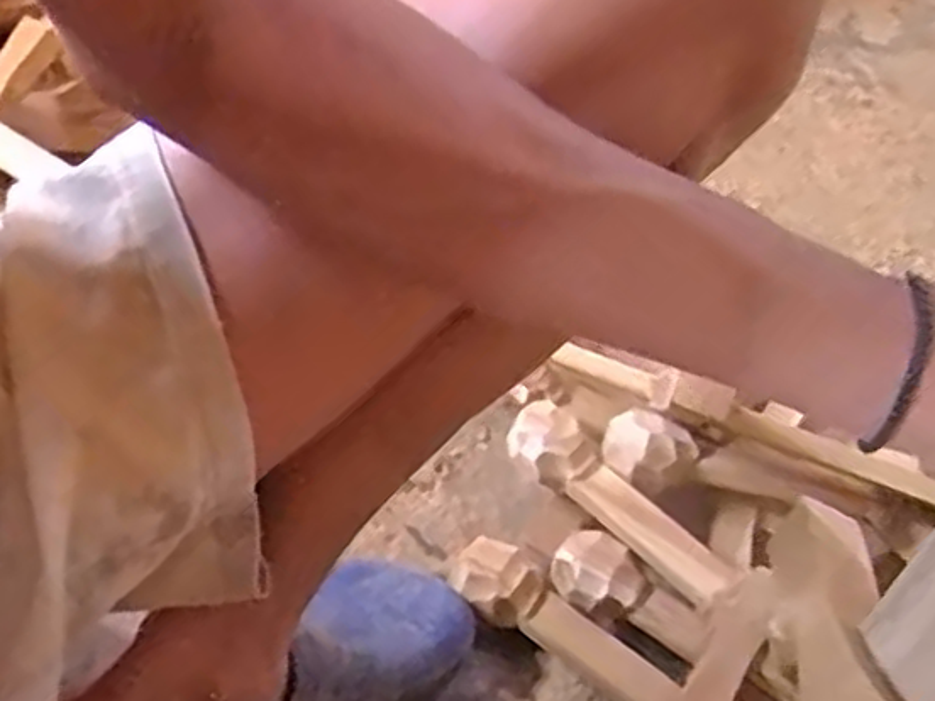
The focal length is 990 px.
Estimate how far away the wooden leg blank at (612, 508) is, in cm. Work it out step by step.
Opposite edges: (517, 415), (727, 587)
Physical size ≈ 18.6 cm
Size in pixels = √((727 - 517)² + (587 - 415)²) = 271 px
Distance from the camera = focal length · physical size / size in pixels = 990 · 18.6 / 271 = 67.9 cm
